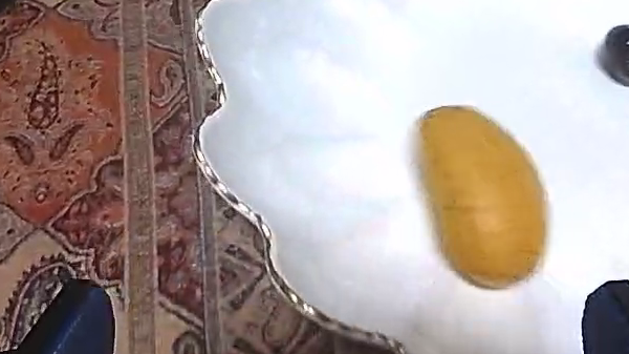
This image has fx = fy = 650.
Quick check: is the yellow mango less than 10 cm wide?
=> Yes.
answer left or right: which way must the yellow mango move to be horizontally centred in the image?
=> Left.
